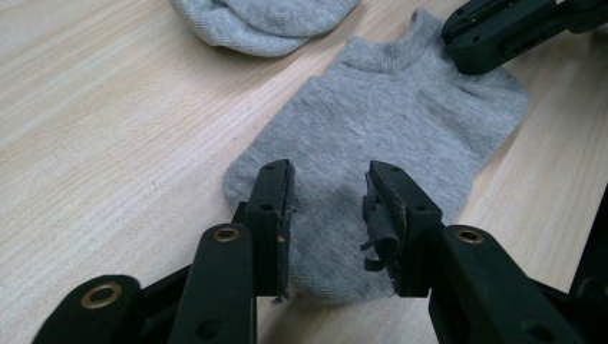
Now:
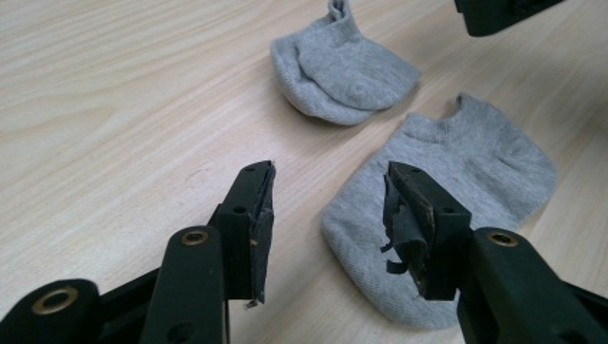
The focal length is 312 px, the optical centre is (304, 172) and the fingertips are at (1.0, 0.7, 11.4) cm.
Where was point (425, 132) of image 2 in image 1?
[368, 60]
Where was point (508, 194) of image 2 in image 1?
[467, 127]
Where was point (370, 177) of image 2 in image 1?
[293, 118]
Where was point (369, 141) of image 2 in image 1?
[299, 75]
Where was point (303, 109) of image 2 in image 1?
[213, 42]
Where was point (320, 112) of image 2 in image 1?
[236, 43]
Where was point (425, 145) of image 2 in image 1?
[367, 76]
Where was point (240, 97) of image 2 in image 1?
[134, 33]
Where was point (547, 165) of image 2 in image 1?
[516, 88]
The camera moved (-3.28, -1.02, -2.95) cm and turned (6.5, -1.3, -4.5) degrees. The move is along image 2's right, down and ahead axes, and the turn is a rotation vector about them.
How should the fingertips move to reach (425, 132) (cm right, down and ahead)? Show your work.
Same point in image 1: (368, 60)
Lens distortion: small
With the camera's turn undone = (368, 60) rotated by (-6.5, 1.3, 4.5) degrees = (380, 103)
Shift in x = 380 - 425 = -45 px
Pixels from centre = 380 - 304 = 76 px
Depth = (focal length * move right - pixels from centre * move ahead) / shift = (312 * (-3.28) - 76 * (-2.95)) / (-45) = (-1023.36 - (-224.2)) / (-45) = -799.16 / (-45) = 17.8 cm
Right of the camera = (x - centre x) * depth / focal length = (425 - 304) * 17.8 / 312 = 6.9 cm
Down from the camera = (y - centre y) * depth / focal length = (132 - 172) * 17.8 / 312 = -2.3 cm
From the fingertips = (right, down, depth) - fingertips = (6.9, -2.3, 17.8) - (1.0, 0.7, 11.4) = (5.9, -3.0, 6.4) cm
Between the fingers? no
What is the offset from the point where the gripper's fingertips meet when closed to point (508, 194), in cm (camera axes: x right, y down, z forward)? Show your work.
Same point in image 1: (467, 127)
Lens distortion: small
With the camera's turn undone = (467, 127) rotated by (-6.5, 1.3, 4.5) degrees = (477, 176)
Shift in x = 477 - 508 = -31 px
Pixels from centre = 477 - 304 = 173 px
Depth = (focal length * move right - pixels from centre * move ahead) / shift = (312 * (-3.28) - 173 * (-2.95)) / (-31) = (-1023.36 - (-510.35)) / (-31) = -513.01 / (-31) = 16.5 cm
Right of the camera = (x - centre x) * depth / focal length = (508 - 304) * 16.5 / 312 = 10.8 cm
Down from the camera = (y - centre y) * depth / focal length = (194 - 172) * 16.5 / 312 = 1.2 cm
From the fingertips = (right, down, depth) - fingertips = (10.8, 1.2, 16.5) - (1.0, 0.7, 11.4) = (9.8, 0.5, 5.1) cm
Between the fingers? no
